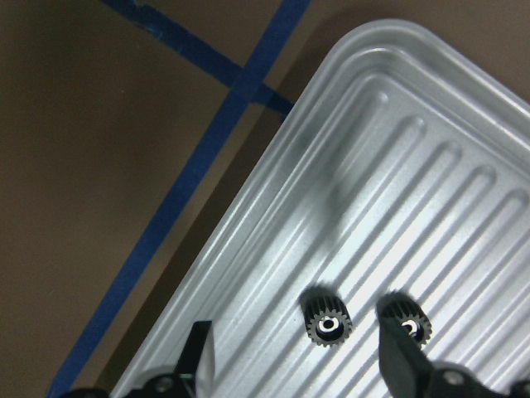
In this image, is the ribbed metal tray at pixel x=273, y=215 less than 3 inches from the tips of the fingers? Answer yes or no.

Yes.

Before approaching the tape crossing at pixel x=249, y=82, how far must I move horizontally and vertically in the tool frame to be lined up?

Left by 0.8 inches; up by 4.2 inches.

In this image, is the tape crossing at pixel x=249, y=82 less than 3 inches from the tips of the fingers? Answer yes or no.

No.

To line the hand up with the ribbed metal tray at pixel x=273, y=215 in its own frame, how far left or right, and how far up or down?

Left by 0.3 inches; up by 1.9 inches.

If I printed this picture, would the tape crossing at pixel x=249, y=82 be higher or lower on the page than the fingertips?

Higher.

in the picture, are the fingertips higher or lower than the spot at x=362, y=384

Higher.

